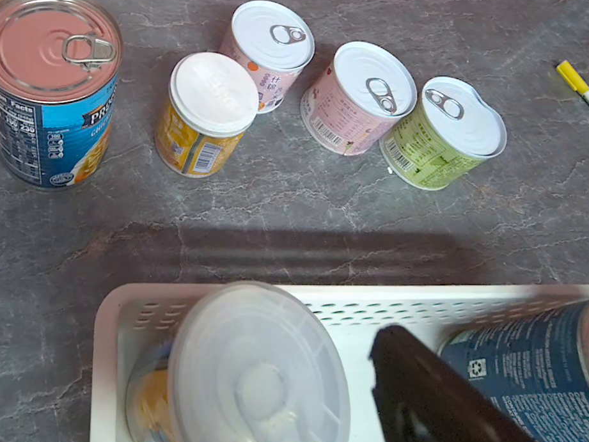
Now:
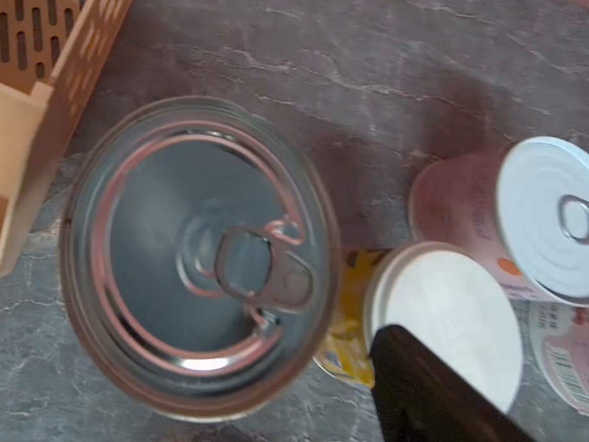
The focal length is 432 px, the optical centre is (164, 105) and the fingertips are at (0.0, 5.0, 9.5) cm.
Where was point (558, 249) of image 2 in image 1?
[275, 50]
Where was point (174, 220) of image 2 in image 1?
[36, 39]
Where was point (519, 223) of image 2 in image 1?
[249, 42]
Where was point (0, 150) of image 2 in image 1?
out of view
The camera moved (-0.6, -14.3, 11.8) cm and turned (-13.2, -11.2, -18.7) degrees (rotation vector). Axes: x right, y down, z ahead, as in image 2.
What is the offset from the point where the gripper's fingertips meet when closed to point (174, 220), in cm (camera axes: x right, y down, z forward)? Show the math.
Same point in image 1: (36, 39)
Lens distortion: small
Without the rotation = (36, 39) rotated by (13.2, 11.2, 18.7) degrees = (162, -89)
Shift in y = -89 - 220 = -309 px
Pixels from centre = -89 - 105 = -194 px
Depth = (focal length · move down - pixels from centre · move ahead) / shift = (432 · (-14.3) - (-194) · 11.8) / (-309) = (-6177.6 - (-2289.2)) / (-309) = -3888.4 / (-309) = 12.6 cm
Right of the camera ≈ 0.3 cm
Down from the camera ≈ 3.1 cm
Offset = (right, down, depth) - fingertips = (0.3, 3.1, 12.6) - (0.0, 5.0, 9.5) = (0.3, -1.9, 3.1) cm
If I closed now, would that point be between the fingertips? no
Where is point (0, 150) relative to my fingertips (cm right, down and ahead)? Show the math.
Same point in image 1: out of view, so can't triangulate
Estimated depth ≈ 22.3 cm
Right of the camera = (x - centre x) · depth / focal length = (0 - 164) · 22.3 / 432 = -8.5 cm
Down from the camera = (y - centre y) · depth / focal length = (150 - 105) · 22.3 / 432 = 2.3 cm
Offset = (right, down, depth) - fingertips = (-8.5, 2.3, 22.3) - (0.0, 5.0, 9.5) = (-8.5, -2.7, 12.8) cm
If I closed now, would that point be between the fingertips? no
